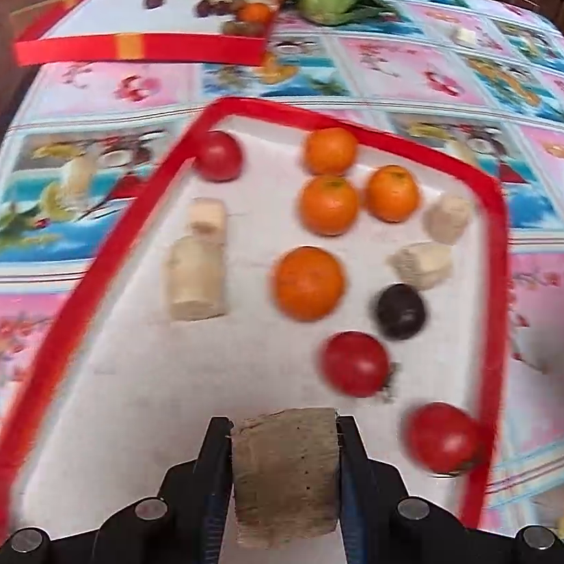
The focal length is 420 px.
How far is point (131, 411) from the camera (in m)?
0.19
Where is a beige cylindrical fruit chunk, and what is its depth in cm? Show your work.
Location: (197, 262)
Edges: (192, 236), (197, 319)
Apparent size = √((197 - 192)² + (319 - 236)²) = 83 px
Physical size ≈ 4.1 cm
Distance from the camera = focal length · physical size / apparent size = 420 · 4.1 / 83 = 20.7 cm
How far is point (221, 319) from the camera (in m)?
0.21
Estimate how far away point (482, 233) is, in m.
0.25
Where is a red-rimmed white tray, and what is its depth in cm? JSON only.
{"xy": [121, 394], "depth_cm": 18.9}
